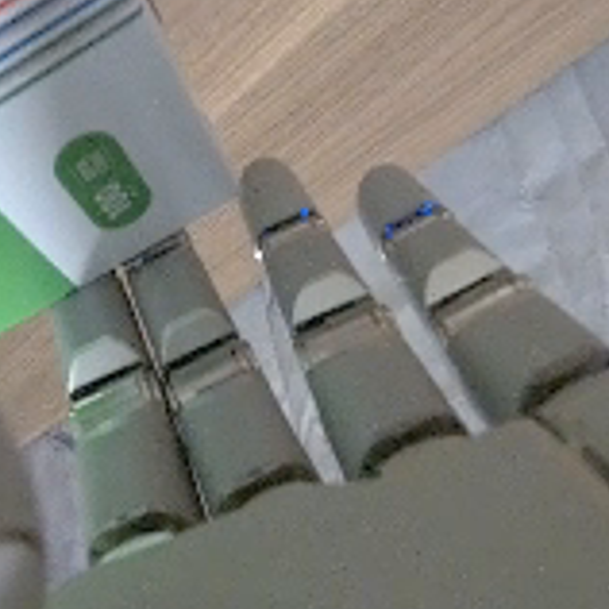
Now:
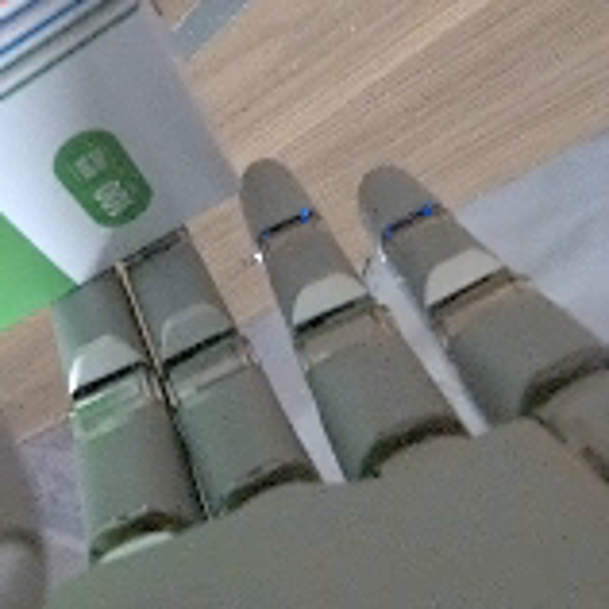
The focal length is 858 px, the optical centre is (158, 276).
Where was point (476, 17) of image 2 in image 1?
[315, 34]
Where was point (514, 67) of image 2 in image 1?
[369, 78]
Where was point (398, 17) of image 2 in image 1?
[236, 41]
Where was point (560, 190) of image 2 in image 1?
[443, 191]
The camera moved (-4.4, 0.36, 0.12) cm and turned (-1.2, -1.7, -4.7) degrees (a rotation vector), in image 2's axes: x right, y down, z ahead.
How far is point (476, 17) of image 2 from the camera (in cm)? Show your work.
Same point in image 1: (315, 34)
Lens distortion: small, but non-square pixels can throw off triangulation
Estimated depth ≈ 33.4 cm
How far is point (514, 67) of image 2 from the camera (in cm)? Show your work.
Same point in image 1: (369, 78)
Lens distortion: small, but non-square pixels can throw off triangulation
Estimated depth ≈ 37.7 cm
